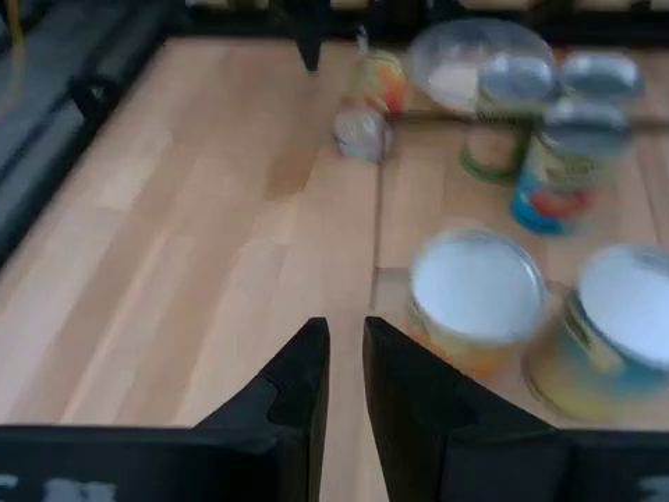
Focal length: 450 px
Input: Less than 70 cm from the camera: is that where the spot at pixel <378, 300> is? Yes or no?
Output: yes
